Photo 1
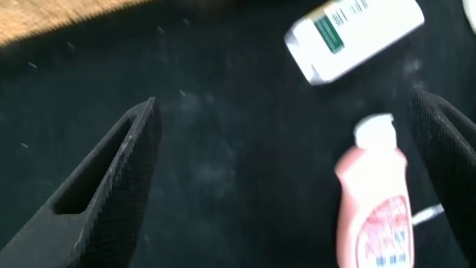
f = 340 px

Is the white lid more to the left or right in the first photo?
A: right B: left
A
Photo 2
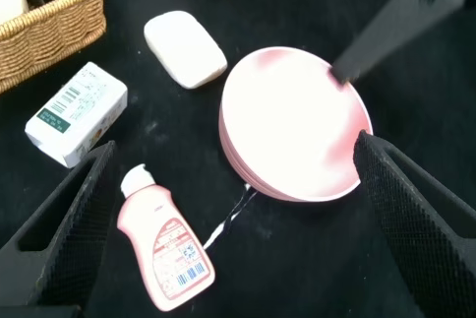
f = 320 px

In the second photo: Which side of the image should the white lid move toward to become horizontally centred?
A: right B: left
A
